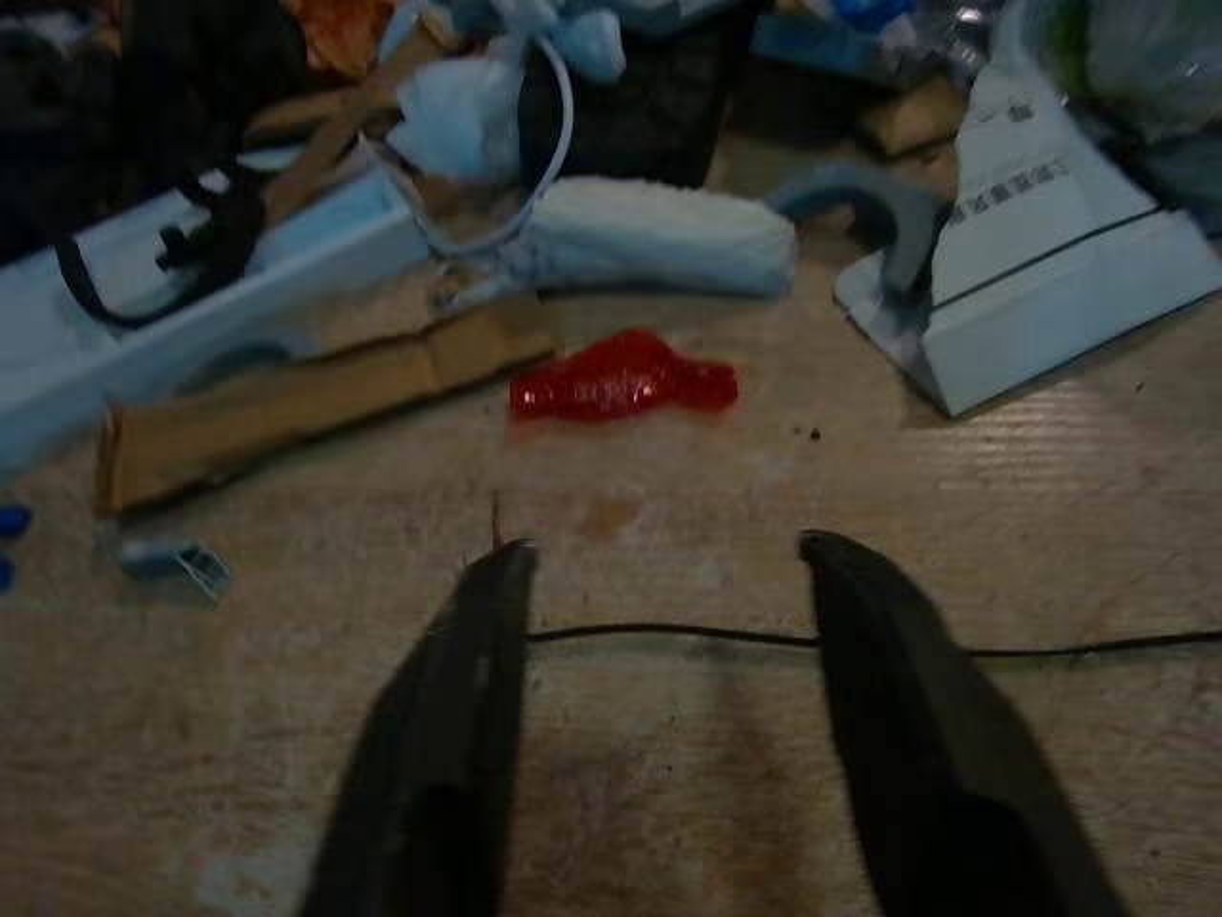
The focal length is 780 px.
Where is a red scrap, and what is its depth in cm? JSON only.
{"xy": [623, 377], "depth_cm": 20.8}
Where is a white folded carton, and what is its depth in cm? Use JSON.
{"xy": [1039, 266], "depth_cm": 18.2}
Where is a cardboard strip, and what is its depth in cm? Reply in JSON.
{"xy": [287, 404], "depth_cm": 22.2}
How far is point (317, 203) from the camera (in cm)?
28.3
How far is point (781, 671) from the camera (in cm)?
15.3
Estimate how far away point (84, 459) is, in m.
0.23
